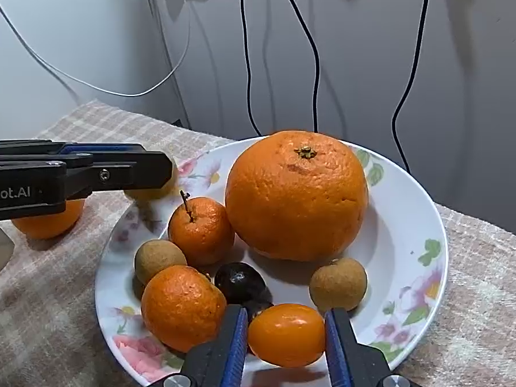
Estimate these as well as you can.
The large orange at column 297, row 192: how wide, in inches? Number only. 2.7
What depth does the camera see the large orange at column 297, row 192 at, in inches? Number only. 6.1
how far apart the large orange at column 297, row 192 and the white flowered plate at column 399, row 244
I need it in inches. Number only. 2.3
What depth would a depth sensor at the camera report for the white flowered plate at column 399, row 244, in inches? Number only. 6.7
